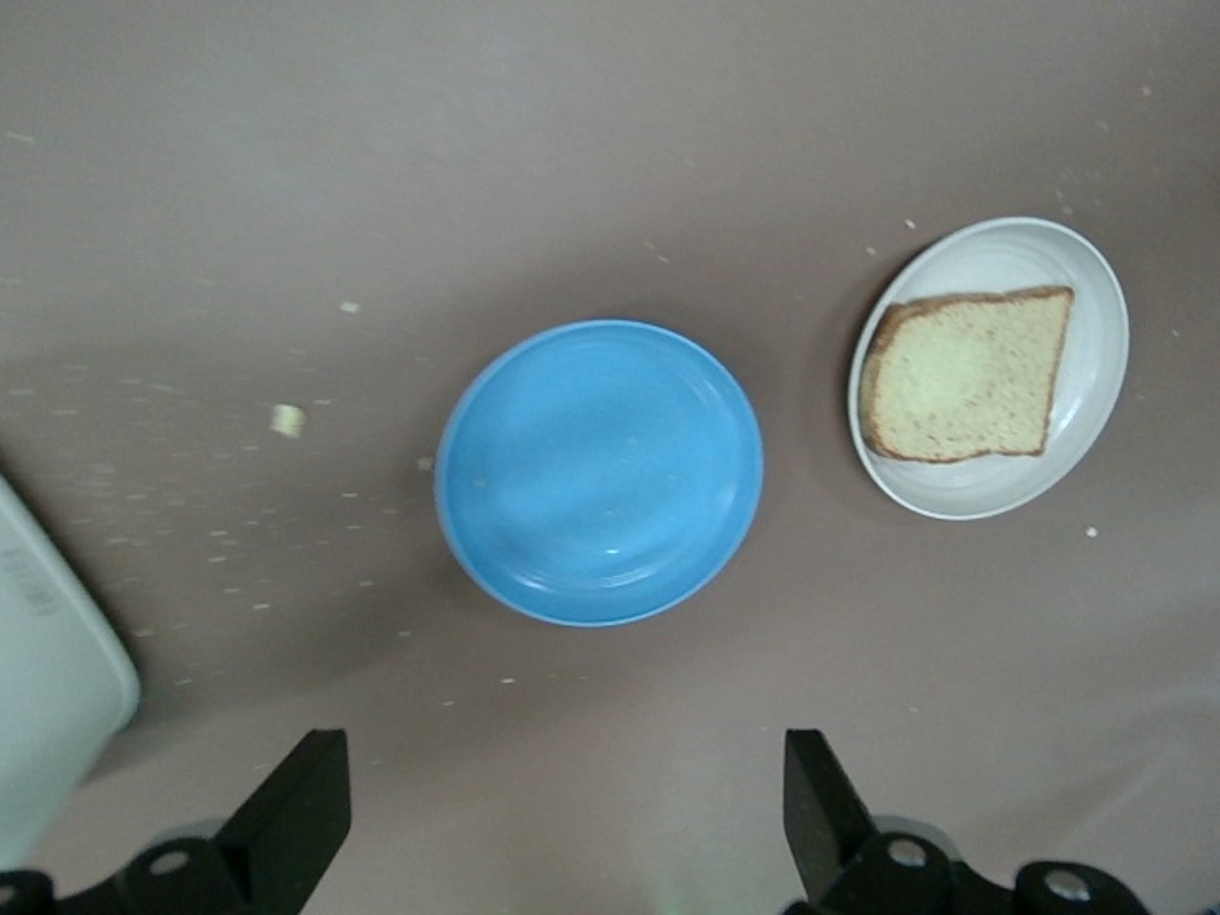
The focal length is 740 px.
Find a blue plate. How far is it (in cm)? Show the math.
Location: (599, 462)
Edge pixels: (437, 473), (761, 473)
Apparent span = 761 - 437 = 324 px
Real span ≈ 20.0 cm
Depth = focal length * real span / apparent span = 740 * 20.0 / 324 = 45.7 cm
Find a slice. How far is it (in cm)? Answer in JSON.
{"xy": [959, 366], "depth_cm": 46.8}
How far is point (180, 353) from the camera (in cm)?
40.1
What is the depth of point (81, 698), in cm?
38.9
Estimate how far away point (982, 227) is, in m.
0.437
